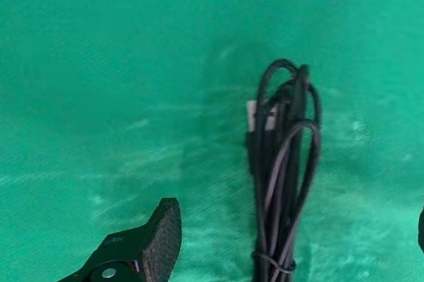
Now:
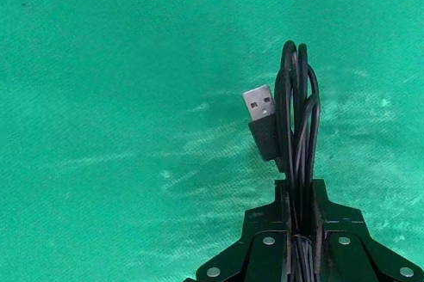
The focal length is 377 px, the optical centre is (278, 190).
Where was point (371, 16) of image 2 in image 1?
[348, 25]
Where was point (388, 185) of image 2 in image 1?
[355, 217]
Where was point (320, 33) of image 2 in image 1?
[286, 42]
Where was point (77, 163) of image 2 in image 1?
out of view
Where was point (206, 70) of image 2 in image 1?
[147, 78]
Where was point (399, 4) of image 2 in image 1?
[380, 13]
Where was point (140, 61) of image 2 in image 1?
[65, 63]
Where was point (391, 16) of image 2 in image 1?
[371, 26]
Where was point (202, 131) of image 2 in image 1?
[142, 150]
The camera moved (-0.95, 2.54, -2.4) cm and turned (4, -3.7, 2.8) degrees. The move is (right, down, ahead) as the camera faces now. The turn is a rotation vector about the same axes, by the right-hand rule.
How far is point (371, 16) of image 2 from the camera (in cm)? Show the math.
In image 1: (348, 25)
Lens distortion: small
Without the rotation = (348, 25) rotated by (-4, 3.7, -2.8) degrees = (364, 50)
Disparity in y = 50 − 16 = 34 px
Pixels from centre = 50 − 190 = -140 px
Depth = (focal length × move down − pixels from centre × move ahead) ÷ disparity = (377 × 2.54 − (-140) × (-2.4)) ÷ 34 = (957.58 − 336) ÷ 34 = 621.58 ÷ 34 = 18.3 cm
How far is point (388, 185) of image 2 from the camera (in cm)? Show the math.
In image 1: (355, 217)
Lens distortion: small
Without the rotation = (355, 217) rotated by (-4, 3.7, -2.8) degrees = (383, 240)
Disparity in y = 240 − 185 = 55 px
Pixels from centre = 240 − 190 = 50 px
Depth = (focal length × move down − pixels from centre × move ahead) ÷ disparity = (377 × 2.54 − 50 × (-2.4)) ÷ 55 = (957.58 − (-120)) ÷ 55 = 1077.58 ÷ 55 = 19.6 cm
